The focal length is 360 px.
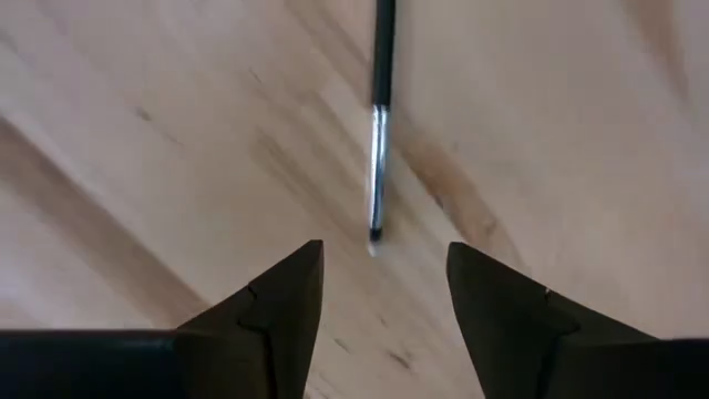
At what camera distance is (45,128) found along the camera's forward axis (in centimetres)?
10.9

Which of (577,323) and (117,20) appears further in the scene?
(117,20)

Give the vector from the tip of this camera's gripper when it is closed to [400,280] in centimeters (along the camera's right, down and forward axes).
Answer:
(0.7, 1.2, 3.1)

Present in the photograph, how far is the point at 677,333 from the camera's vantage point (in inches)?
6.81

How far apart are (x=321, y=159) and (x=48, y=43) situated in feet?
0.286

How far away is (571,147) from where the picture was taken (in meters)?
0.142

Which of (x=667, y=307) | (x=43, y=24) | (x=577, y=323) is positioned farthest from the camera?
(x=667, y=307)

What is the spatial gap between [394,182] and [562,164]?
2.75 inches

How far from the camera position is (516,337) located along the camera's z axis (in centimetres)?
6.9

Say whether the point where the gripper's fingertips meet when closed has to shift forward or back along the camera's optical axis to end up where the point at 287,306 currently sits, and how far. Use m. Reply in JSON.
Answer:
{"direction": "back", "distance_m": 0.040}

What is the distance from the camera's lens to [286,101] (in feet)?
0.392

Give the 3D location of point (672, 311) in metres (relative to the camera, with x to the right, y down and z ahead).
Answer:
(0.151, 0.052, 0.170)

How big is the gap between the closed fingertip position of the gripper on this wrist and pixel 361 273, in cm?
3.0

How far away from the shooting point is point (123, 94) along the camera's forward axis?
0.111m

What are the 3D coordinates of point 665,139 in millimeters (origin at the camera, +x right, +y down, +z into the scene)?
(130, -27, 150)

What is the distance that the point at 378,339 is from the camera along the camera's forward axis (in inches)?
5.68

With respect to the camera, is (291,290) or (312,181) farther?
(312,181)

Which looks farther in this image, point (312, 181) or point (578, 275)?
point (578, 275)

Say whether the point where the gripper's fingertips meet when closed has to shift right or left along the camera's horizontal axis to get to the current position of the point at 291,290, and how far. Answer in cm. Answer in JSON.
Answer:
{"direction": "left", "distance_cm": 2.3}

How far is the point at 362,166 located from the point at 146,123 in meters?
0.072

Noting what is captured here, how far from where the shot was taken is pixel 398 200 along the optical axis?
134 mm

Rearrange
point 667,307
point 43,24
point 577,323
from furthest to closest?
point 667,307
point 43,24
point 577,323

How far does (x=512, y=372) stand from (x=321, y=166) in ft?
0.276

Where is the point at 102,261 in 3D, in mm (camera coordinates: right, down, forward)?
(-86, 20, 120)

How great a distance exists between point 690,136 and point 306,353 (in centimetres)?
18.0

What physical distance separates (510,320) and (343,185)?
0.242ft

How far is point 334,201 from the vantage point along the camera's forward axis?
12.9 cm
